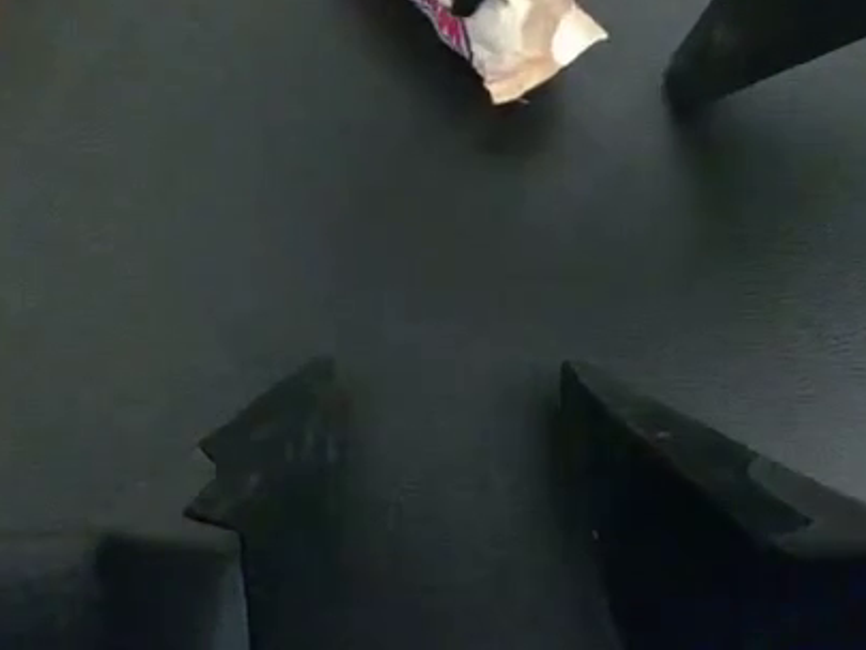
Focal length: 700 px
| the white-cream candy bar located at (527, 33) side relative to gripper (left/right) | right |
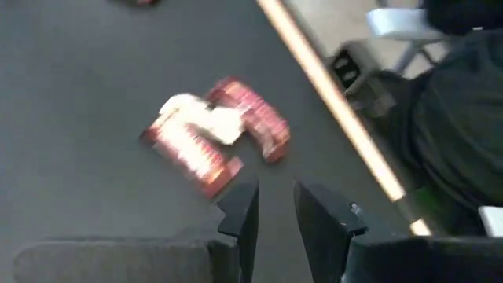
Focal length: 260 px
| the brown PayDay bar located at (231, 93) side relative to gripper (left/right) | left |
